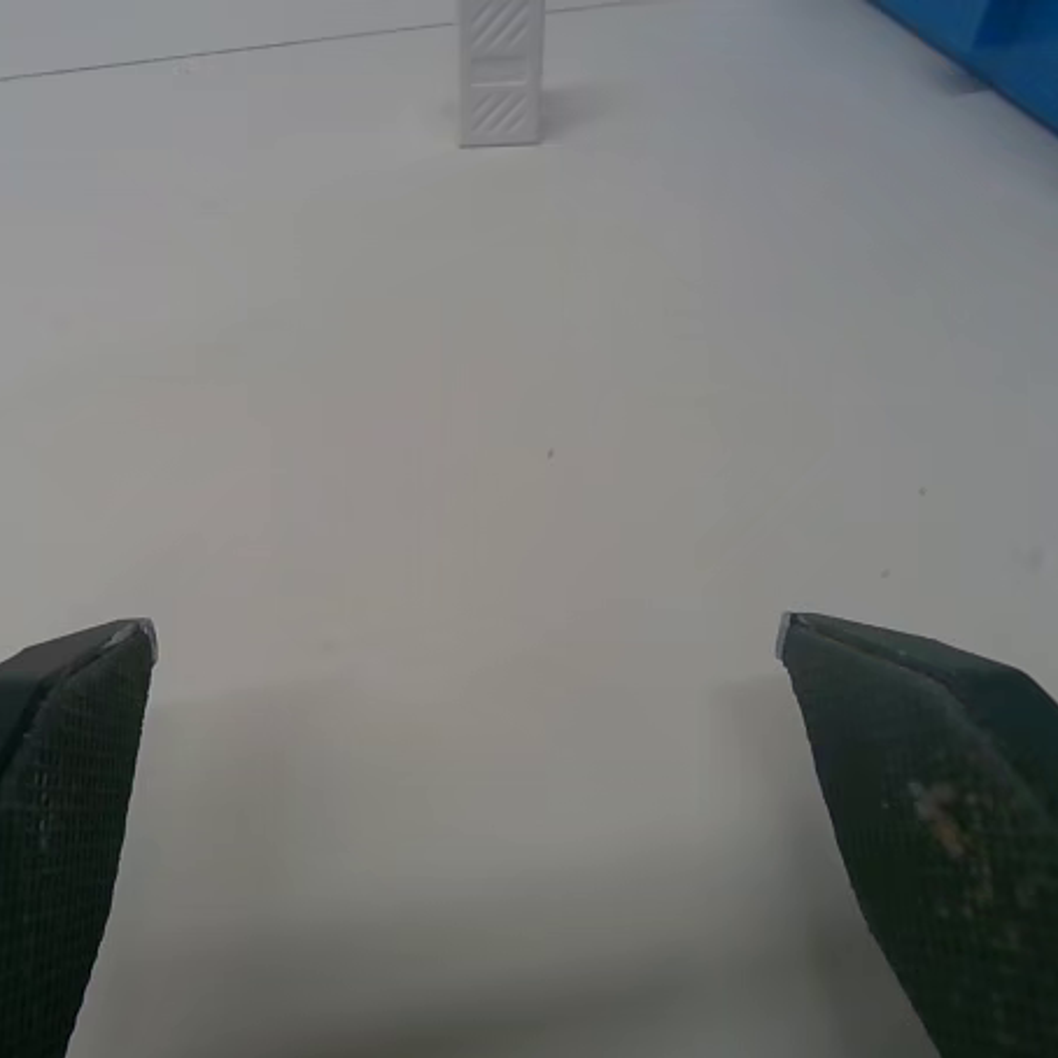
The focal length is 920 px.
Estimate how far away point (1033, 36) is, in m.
0.211
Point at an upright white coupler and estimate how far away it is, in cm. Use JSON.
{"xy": [495, 71], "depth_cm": 21.2}
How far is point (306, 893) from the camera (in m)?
0.100
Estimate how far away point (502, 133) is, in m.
0.222
